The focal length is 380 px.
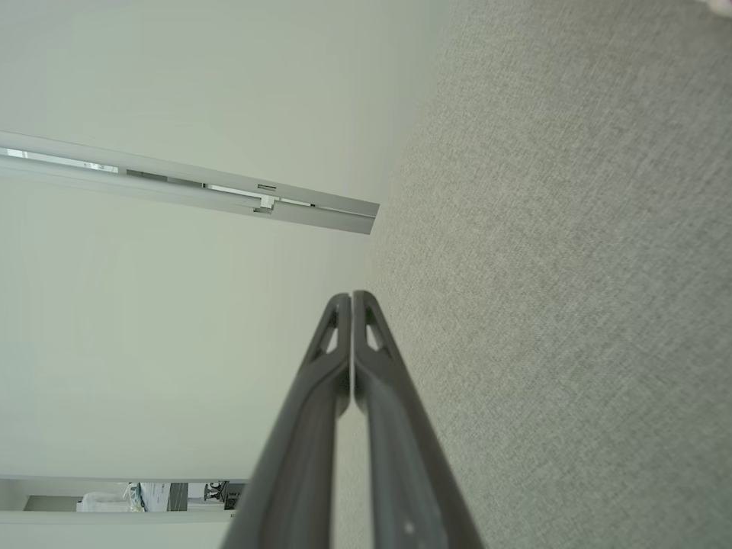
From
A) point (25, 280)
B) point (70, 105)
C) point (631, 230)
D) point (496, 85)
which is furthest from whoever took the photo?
point (25, 280)

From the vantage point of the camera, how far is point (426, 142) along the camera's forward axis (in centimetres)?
32.6

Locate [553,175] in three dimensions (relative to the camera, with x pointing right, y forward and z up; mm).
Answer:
(87, 182, 46)

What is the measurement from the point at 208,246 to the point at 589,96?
2.426ft

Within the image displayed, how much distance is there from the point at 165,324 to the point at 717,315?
94.6 cm

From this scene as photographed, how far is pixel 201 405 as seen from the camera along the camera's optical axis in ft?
3.38

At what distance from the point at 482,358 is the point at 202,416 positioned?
1.06 meters

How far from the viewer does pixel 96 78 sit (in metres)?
0.57

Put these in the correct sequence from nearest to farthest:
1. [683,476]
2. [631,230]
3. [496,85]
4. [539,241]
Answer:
[683,476]
[631,230]
[539,241]
[496,85]

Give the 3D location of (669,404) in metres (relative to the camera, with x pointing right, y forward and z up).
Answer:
(0.097, 0.125, -0.042)

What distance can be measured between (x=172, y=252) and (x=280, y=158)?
1.009 ft

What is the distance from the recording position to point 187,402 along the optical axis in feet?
3.32

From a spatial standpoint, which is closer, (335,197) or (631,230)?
(631,230)

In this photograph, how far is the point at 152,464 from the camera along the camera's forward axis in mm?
1130

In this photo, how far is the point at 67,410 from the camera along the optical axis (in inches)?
37.19

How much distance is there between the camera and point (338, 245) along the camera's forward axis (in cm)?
82.7

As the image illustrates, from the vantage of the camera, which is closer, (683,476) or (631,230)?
(683,476)

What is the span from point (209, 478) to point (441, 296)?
1.25 meters

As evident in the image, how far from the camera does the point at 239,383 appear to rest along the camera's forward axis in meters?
1.01

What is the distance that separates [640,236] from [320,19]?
62.0 centimetres

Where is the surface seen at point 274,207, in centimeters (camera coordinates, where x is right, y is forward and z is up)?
(-18.6, 75.1, 13.6)

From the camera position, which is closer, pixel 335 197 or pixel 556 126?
pixel 556 126

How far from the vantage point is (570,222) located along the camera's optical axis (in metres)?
0.17
